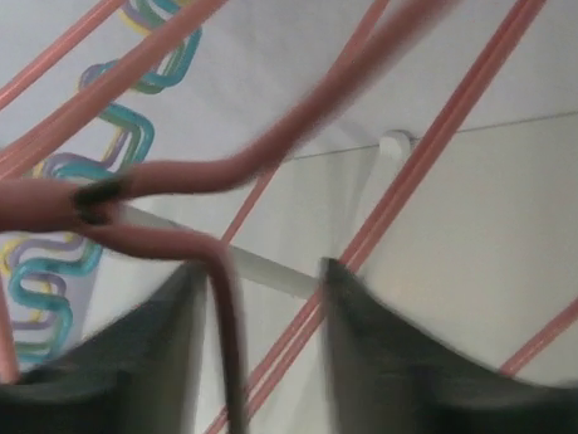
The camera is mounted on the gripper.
Estimate the distance between the camera and the spot at pixel column 74, row 64. Tell me briefly. Looks like 55.0 cm.
At what distance from the camera does the spot at pixel column 316, row 228 appear? Answer in a sentence. It's about 64.1 cm away.
Who's farther from the camera here, the spot at pixel column 273, row 352 or the spot at pixel column 113, row 370? Answer in a sentence. The spot at pixel column 273, row 352 is further away.
Would you say the spot at pixel column 307, row 165 or the spot at pixel column 501, row 117 is farther from the camera? Tell me briefly. Looks like the spot at pixel column 307, row 165.
distance from camera to the spot at pixel column 219, row 140? Tell me briefly. Somewhere near 66.9 cm.
The spot at pixel column 501, row 117 is how far from the spot at pixel column 74, row 64? Tell me briefly. About 43.0 cm apart.
